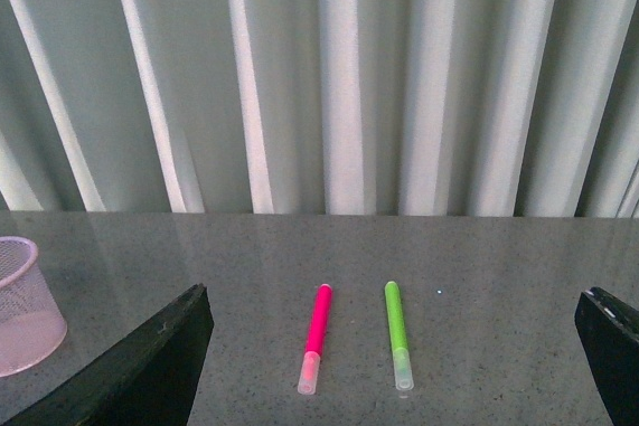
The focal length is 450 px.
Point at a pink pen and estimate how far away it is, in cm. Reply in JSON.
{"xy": [317, 330], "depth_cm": 44.0}
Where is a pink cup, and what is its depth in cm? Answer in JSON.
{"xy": [19, 312], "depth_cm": 38.6}
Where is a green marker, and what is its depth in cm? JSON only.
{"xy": [396, 330], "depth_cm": 44.1}
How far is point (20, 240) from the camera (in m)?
0.41
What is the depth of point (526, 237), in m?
0.61
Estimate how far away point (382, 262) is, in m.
0.56
